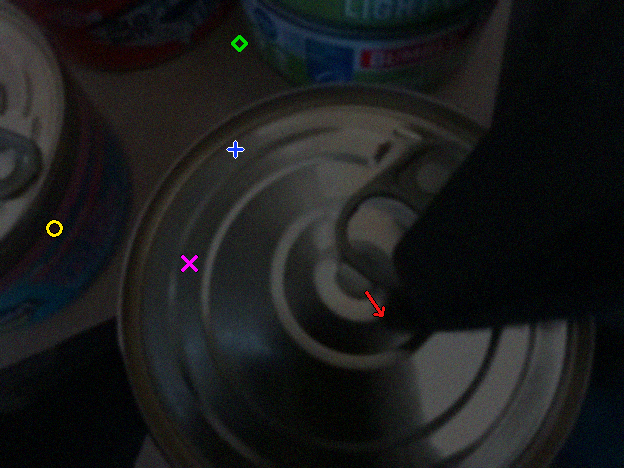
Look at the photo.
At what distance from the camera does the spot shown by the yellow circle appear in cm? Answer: Relative to the camera, the spot shown by the yellow circle sits at a depth of 9.1 cm.
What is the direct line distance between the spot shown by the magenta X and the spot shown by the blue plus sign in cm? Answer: A string stretched from the spot shown by the magenta X to the spot shown by the blue plus sign would measure 2.6 cm.
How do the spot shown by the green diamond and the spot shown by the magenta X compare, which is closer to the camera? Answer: Of the two, the spot shown by the green diamond and the spot shown by the magenta X, the one nearest the camera is the spot shown by the magenta X.
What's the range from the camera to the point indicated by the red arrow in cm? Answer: From the viewpoint of this photo, the point indicated by the red arrow is 8.1 cm away.
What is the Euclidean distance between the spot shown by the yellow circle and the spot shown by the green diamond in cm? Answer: From the spot shown by the yellow circle to the spot shown by the green diamond it is 8.5 cm.
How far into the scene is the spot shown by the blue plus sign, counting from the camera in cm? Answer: The image puts the spot shown by the blue plus sign at a depth of 8.9 cm.
